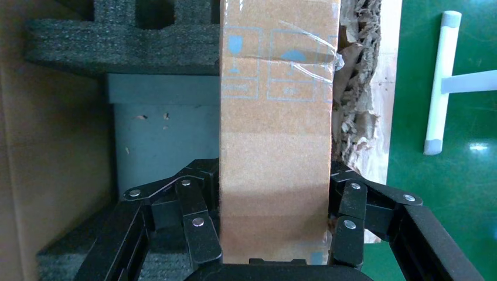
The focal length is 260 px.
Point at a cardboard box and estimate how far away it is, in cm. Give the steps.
Location: (278, 41)
Opposite edges: (221, 130), (330, 132)
Apparent size = sqrt((330 - 221)^2 + (132 - 130)^2) = 109 px
Actual size ≈ 5.1 cm
Distance = focal length * actual size / apparent size = 260 * 5.1 / 109 = 12.2 cm
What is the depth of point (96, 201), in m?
0.408
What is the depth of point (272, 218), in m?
0.122
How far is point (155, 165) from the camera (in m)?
0.388
